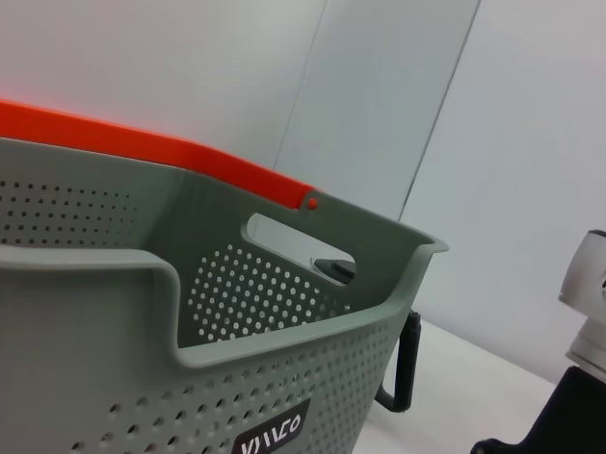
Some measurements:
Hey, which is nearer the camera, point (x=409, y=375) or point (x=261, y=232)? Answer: Point (x=409, y=375)
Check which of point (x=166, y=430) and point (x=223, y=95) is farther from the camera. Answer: Point (x=223, y=95)
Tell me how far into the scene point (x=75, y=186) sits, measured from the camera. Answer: 43.1 centimetres
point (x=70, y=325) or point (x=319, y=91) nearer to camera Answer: Point (x=70, y=325)
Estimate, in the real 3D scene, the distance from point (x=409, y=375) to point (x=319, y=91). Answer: 31.8 centimetres
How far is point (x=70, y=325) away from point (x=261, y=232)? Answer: 51.0 centimetres
